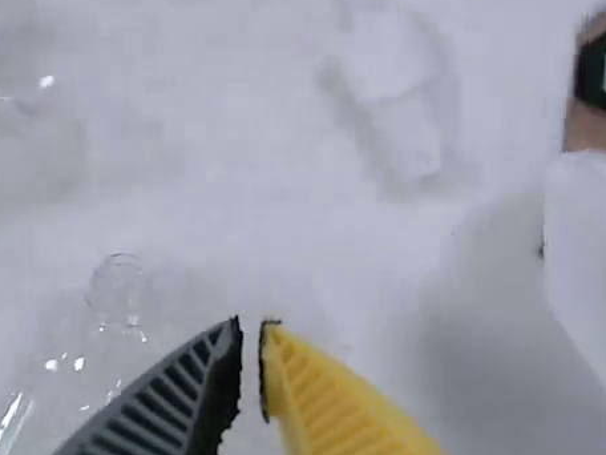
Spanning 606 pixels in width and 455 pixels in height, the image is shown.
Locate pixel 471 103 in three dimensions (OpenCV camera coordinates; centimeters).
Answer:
(4.8, -3.5, 17.3)

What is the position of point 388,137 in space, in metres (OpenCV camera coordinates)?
(0.025, -0.026, 0.177)

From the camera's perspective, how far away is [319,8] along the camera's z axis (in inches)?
6.54

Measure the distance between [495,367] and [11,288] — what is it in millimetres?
168

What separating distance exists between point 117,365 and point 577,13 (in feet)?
0.603

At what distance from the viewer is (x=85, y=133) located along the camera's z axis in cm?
18.4

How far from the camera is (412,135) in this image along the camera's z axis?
17.6cm

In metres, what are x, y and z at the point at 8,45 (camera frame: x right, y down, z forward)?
(-0.086, -0.053, 0.177)

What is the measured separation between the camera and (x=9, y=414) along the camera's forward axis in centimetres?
22.8

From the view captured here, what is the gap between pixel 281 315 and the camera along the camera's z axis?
0.666ft

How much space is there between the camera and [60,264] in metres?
0.202

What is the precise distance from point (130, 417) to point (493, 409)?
14.8 centimetres

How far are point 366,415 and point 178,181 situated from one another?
108 millimetres

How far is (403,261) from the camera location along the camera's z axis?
191mm

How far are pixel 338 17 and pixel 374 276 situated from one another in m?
0.079

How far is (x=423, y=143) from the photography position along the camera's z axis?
0.177 metres

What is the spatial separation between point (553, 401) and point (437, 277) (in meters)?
0.061

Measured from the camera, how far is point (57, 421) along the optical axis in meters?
0.227
